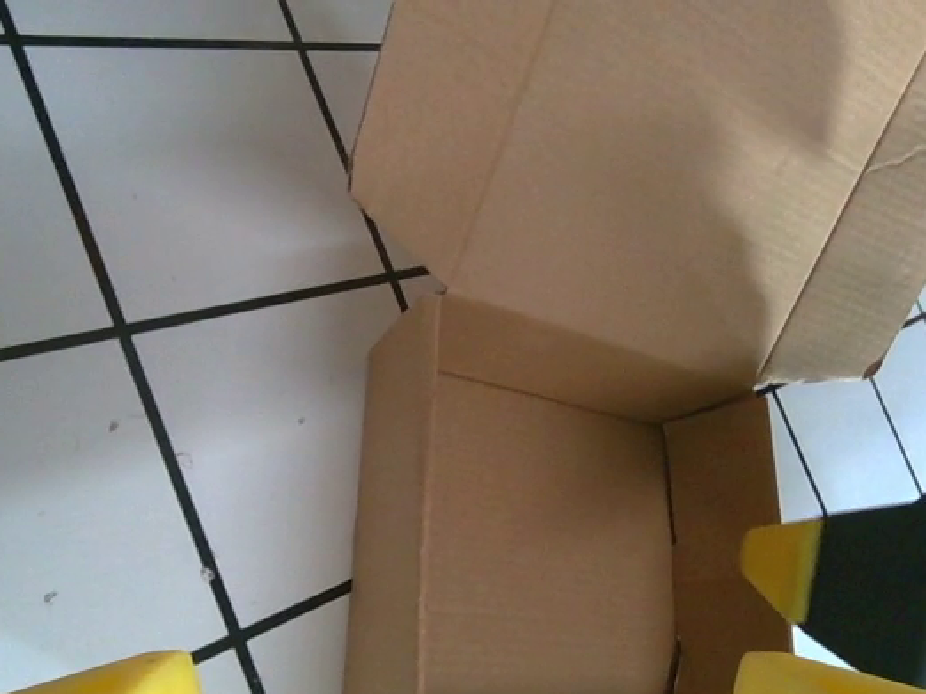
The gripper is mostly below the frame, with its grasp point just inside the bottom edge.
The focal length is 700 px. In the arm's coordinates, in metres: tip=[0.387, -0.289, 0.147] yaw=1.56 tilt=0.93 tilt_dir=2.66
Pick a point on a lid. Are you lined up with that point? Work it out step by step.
Lid: at (673, 162)
Going straight down, the gripper lands at: (219, 676)
Error right in the picture ≈ 0.089 m
Error up in the picture ≈ 0.143 m
Picture right, in the arm's axes = (cos(yaw), sin(yaw)) = (cos(1.56), sin(1.56)) = (0.011, 1.000)
Picture up, in the arm's axes = (-sin(yaw), cos(yaw)) = (-1.000, 0.011)
Move = error right × picture right + error up × picture up = 0.089 × (0.011, 1.000) + 0.143 × (-1.000, 0.011) = (-0.142, 0.091) m
Target = tip + move = (0.387, -0.289) + (-0.142, 0.091) = (0.245, -0.198) m
Distance to move = √((-0.142)² + 0.091²) = 0.169 m
Lined up (within 0.02 m)? 0.169 ≥ 0.02, so no
